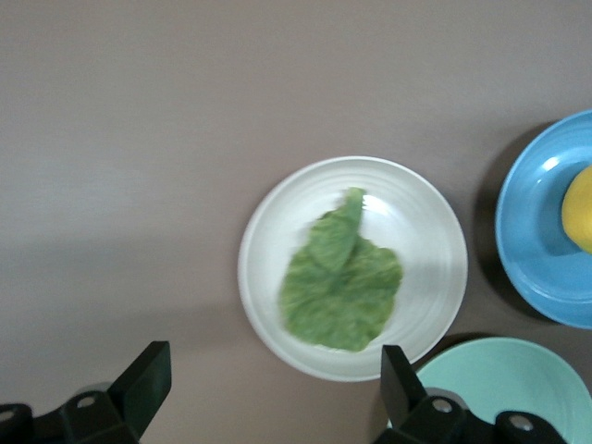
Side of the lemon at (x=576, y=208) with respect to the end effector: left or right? right
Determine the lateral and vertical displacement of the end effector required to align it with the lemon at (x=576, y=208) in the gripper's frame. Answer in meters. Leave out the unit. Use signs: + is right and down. [0.251, -0.064]
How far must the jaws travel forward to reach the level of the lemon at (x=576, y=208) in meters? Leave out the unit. 0.151
